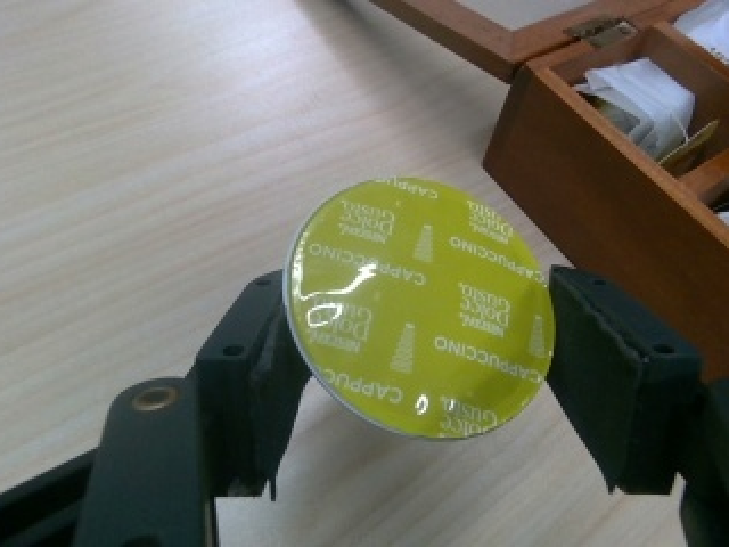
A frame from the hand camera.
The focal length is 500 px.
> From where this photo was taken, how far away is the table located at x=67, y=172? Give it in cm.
18.8 centimetres
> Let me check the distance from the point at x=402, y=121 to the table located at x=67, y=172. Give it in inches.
5.3 inches
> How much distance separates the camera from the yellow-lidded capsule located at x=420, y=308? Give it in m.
0.085 metres
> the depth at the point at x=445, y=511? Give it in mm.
139 millimetres
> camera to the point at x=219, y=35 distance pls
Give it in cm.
23.5 centimetres
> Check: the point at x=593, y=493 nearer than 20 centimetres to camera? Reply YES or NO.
YES
